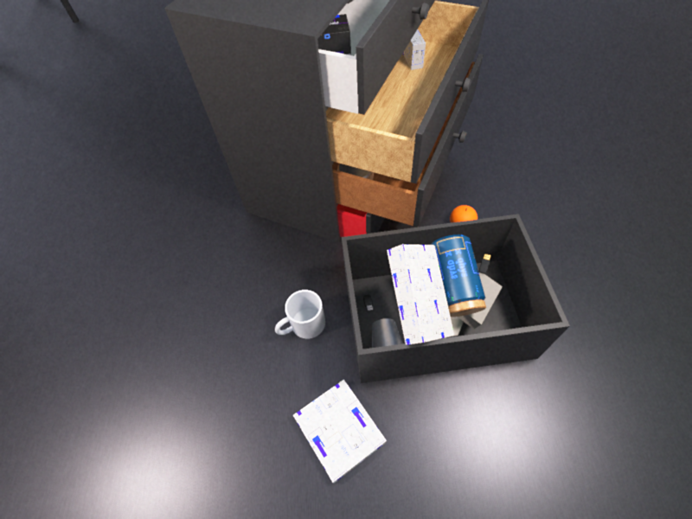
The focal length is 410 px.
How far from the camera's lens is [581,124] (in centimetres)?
126.1

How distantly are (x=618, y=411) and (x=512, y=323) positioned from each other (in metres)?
0.252

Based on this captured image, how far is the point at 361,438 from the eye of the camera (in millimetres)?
786

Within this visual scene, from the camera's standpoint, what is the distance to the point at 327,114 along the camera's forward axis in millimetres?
926

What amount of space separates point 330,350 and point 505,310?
40.6cm

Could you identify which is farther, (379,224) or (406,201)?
(379,224)

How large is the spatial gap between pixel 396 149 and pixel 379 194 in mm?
137

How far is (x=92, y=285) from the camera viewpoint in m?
1.038

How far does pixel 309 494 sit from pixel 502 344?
454 millimetres

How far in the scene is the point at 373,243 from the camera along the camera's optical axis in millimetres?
883

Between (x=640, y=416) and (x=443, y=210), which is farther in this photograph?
(x=443, y=210)

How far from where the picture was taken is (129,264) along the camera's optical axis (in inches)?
42.02

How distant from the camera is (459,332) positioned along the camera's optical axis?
2.991 ft

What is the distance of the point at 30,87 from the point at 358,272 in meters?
1.492

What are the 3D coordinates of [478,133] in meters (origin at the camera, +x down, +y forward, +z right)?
(-0.387, 1.264, 0.408)

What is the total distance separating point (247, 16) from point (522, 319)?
2.602 ft

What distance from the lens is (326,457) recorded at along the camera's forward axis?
2.533 ft

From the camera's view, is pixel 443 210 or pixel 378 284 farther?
pixel 443 210

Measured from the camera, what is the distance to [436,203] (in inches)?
44.13

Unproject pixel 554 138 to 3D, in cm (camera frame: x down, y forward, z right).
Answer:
(-36.2, 123.3, 62.7)

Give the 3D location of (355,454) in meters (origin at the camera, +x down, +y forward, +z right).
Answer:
(0.366, 0.772, 0.017)
